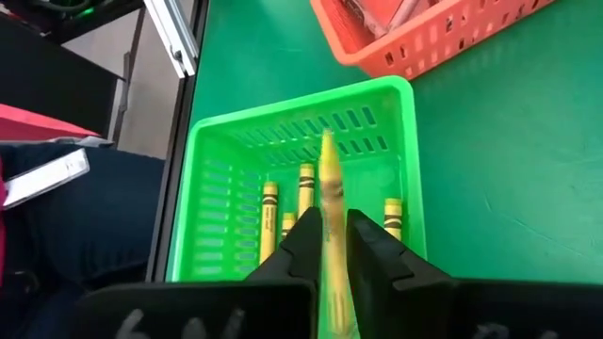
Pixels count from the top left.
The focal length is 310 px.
the orange slotted plastic tray seen at 425,42 along-axis offset from the fingertips:
5.3 centimetres.
the bright green slotted plastic tray seen at 212,197 along-axis offset from the fingertips:
5.2 centimetres.
offset from gripper axis to the orange slotted plastic tray seen at 425,42:
Right: 4.3 centimetres and up: 6.1 centimetres.
